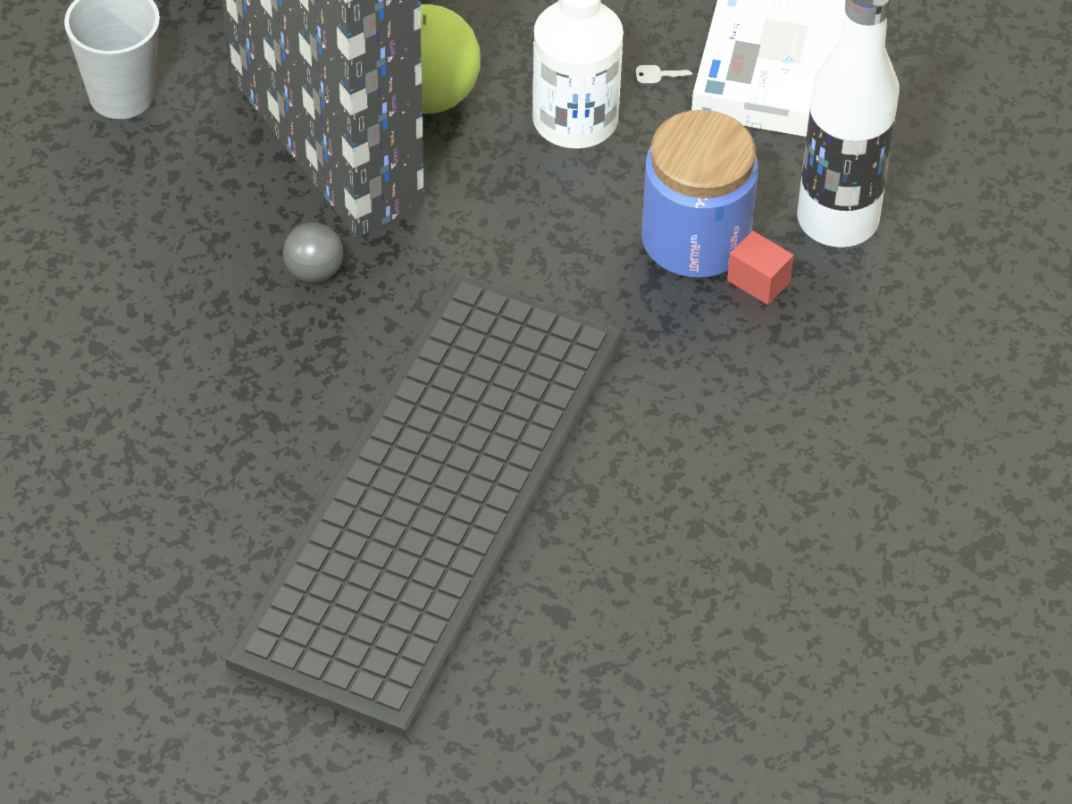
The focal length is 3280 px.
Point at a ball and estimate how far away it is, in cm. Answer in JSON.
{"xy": [313, 252], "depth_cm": 230.4}
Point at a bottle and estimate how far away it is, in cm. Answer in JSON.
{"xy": [577, 72], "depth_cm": 235.2}
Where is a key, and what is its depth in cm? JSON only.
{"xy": [657, 74], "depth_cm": 245.9}
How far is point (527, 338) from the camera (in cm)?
228.7
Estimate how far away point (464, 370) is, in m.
2.269
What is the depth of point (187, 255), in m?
2.350
